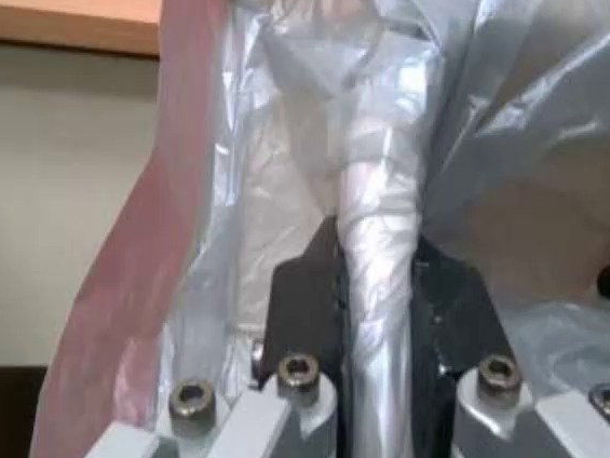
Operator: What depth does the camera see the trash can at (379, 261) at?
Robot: Its depth is about 11.2 centimeters.
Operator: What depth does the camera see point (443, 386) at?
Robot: Its depth is about 8.9 centimeters.
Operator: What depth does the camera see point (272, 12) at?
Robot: Its depth is about 15.6 centimeters.
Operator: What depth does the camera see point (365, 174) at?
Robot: Its depth is about 11.8 centimeters.
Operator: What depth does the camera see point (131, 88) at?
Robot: Its depth is about 29.1 centimeters.
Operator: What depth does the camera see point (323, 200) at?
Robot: Its depth is about 14.1 centimeters.
